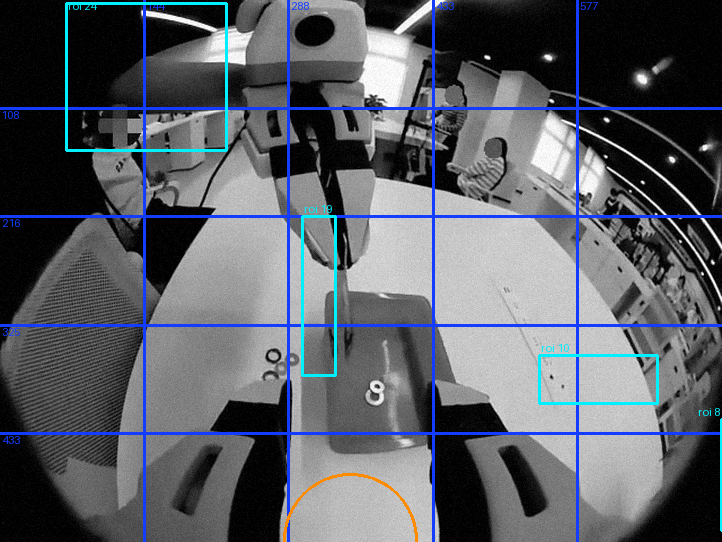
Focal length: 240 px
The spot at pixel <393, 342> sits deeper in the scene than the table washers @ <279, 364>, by 48 mm.
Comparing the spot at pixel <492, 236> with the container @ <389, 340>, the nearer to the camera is the container @ <389, 340>.
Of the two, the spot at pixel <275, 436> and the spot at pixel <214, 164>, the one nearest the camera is the spot at pixel <275, 436>.
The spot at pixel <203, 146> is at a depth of 2462 mm.
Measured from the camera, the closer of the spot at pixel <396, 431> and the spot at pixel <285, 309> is the spot at pixel <396, 431>.
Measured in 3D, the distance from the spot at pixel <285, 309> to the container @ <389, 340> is 135 mm.
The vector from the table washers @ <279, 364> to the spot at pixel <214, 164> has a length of 3431 mm.
